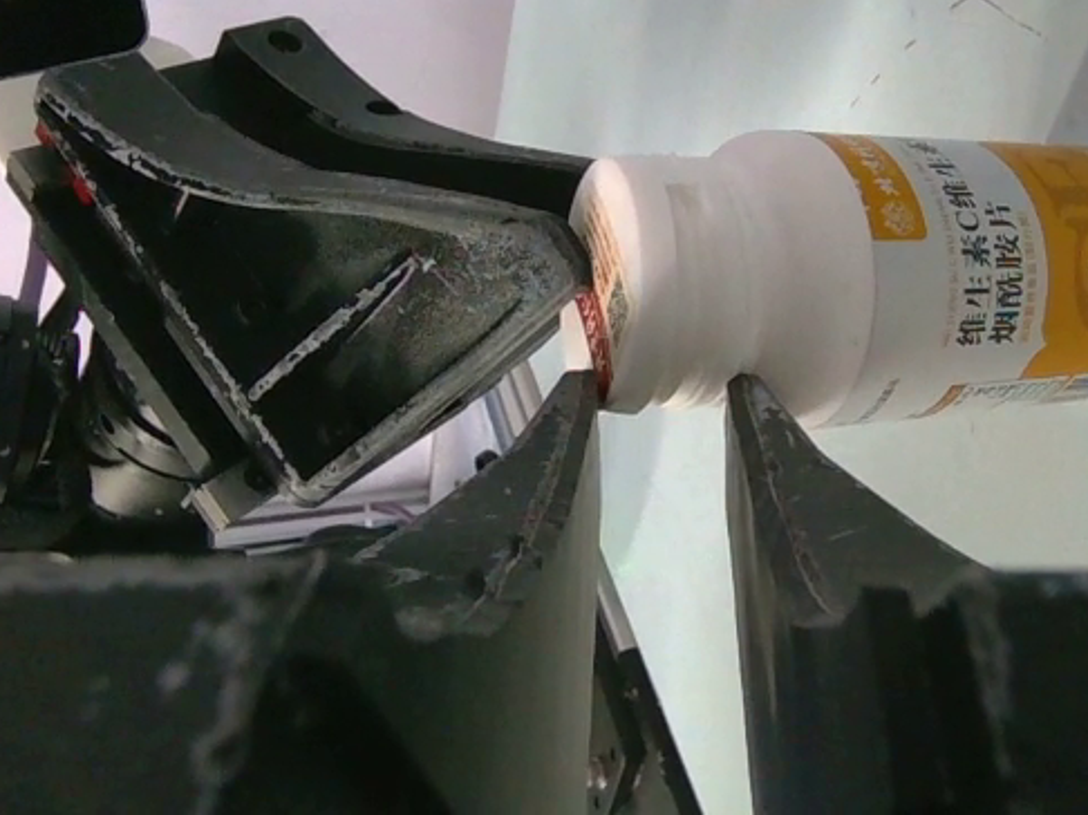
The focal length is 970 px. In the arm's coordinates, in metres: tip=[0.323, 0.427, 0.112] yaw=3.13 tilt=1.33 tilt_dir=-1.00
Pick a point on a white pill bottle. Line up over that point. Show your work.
White pill bottle: at (918, 276)
Where the gripper would land: (1040, 382)
Offset right in the image ≈ 0.018 m (as if seen from straight overhead; perspective puts the point's pixel left of the landing spot)
Offset up in the image ≈ 0.017 m
Image right, in the arm's axes = (cos(yaw), sin(yaw)) = (cos(3.13), sin(3.13)) = (-1.000, 0.012)
Image up, in the arm's axes = (-sin(yaw), cos(yaw)) = (-0.012, -1.000)
Move = offset right × image right + offset up × image up = 0.018 × (-1.000, 0.012) + 0.017 × (-0.012, -1.000) = (-0.018, -0.017) m
Goal = tip + move = (0.323, 0.427) + (-0.018, -0.017) = (0.305, 0.410) m
Distance to move = √((-0.018)² + (-0.017)²) = 0.025 m
Lined up to begin with (within 0.02 m)? 0.025 ≥ 0.02, so no
